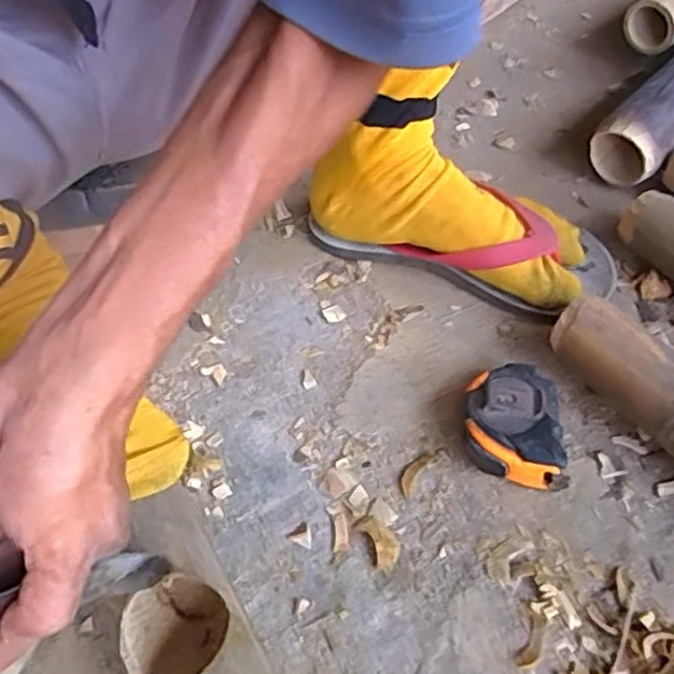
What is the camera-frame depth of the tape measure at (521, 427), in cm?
42.8
